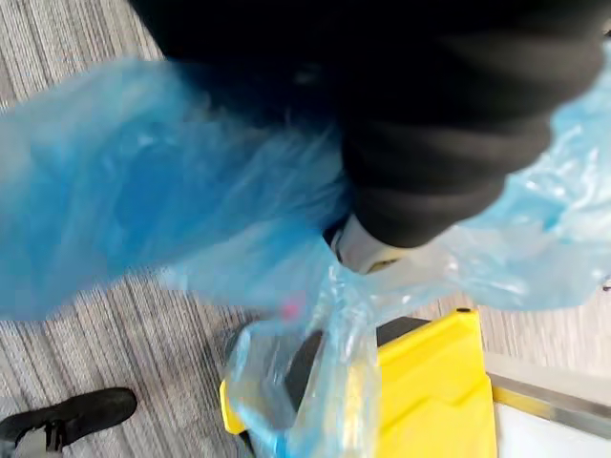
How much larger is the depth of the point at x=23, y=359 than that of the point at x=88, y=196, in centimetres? 34.7 centimeters, approximately.
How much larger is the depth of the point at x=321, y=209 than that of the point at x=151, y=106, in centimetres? 2.8 centimeters, approximately.
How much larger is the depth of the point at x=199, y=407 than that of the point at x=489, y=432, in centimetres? 14.0 centimeters, approximately.
